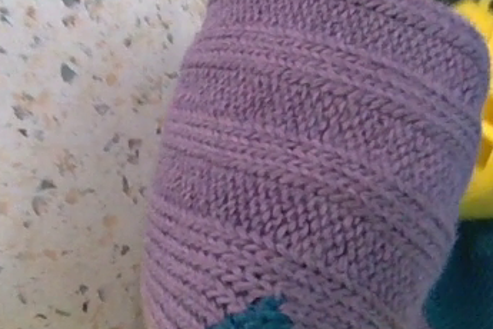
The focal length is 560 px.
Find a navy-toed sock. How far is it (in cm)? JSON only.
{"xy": [310, 173], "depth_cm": 6.3}
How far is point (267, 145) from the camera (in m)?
0.064
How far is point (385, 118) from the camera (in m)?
0.065
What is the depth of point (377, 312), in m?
0.066
